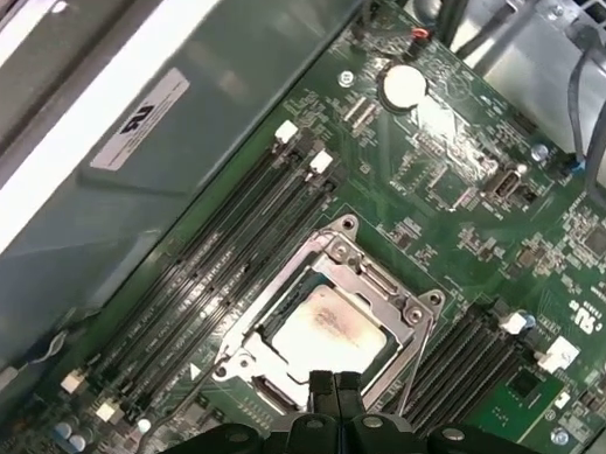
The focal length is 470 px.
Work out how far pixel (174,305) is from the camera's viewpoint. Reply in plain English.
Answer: I'd estimate 221mm.
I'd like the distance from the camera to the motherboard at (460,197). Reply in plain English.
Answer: 224mm, roughly.
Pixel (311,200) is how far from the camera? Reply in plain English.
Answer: That's 218mm.
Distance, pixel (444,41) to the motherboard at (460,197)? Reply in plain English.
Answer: 80mm
